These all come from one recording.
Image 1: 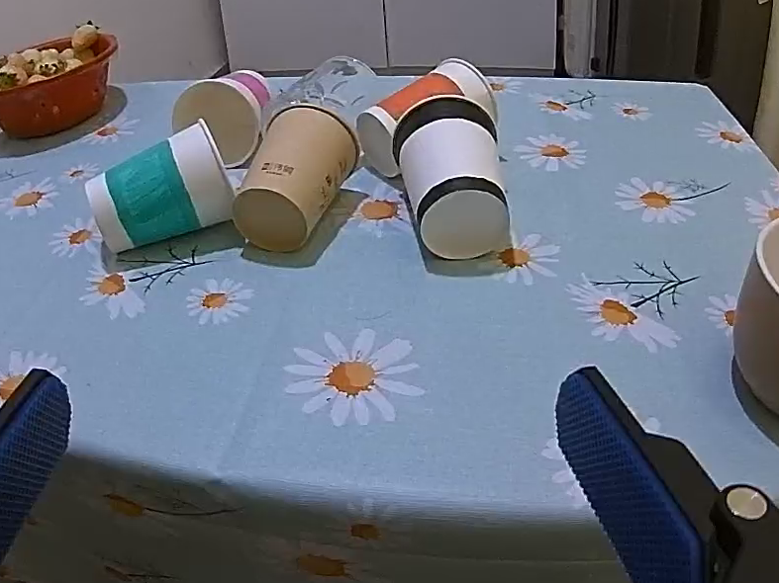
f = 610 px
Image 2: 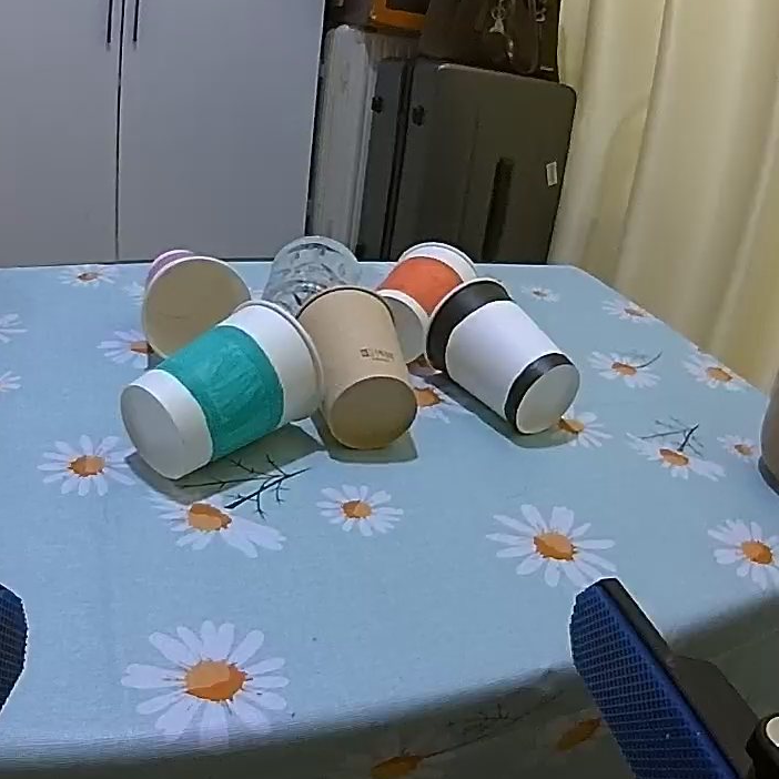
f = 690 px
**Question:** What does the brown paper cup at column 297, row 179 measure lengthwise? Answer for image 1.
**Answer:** I'd guess 102 mm.

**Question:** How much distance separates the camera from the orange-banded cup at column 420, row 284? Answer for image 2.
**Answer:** Roughly 478 mm.

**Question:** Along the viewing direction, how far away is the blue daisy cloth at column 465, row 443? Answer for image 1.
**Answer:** About 243 mm.

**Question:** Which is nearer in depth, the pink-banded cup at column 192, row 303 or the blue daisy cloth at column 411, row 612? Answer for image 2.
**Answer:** The blue daisy cloth is nearer the lens.

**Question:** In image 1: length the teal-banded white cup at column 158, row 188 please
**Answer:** It measures roughly 92 mm.

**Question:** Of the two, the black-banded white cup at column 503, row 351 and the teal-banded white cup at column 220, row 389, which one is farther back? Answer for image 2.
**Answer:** The black-banded white cup, by depth.

